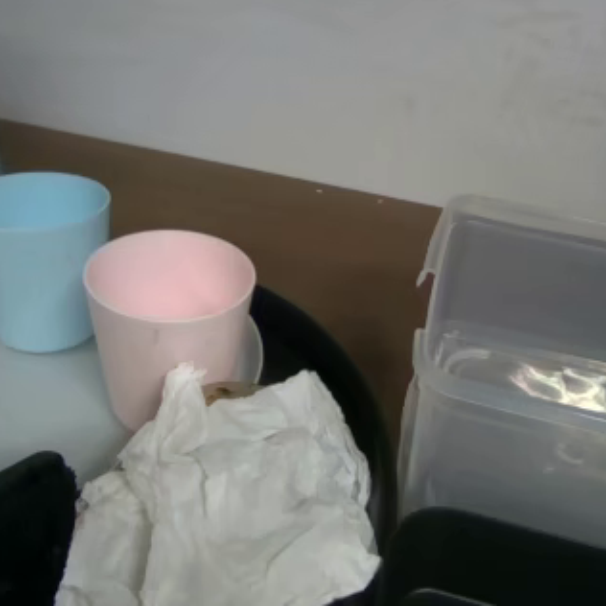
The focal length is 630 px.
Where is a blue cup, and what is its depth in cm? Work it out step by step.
Position in the image: (10, 211)
Edges: (29, 173), (29, 351)
Apparent size = 351 - 173 = 178 px
True size ≈ 10.1 cm
Distance = focal length · true size / apparent size = 630 · 10.1 / 178 = 35.7 cm
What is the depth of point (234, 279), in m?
0.306
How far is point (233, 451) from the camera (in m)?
0.247
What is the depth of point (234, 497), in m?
0.226
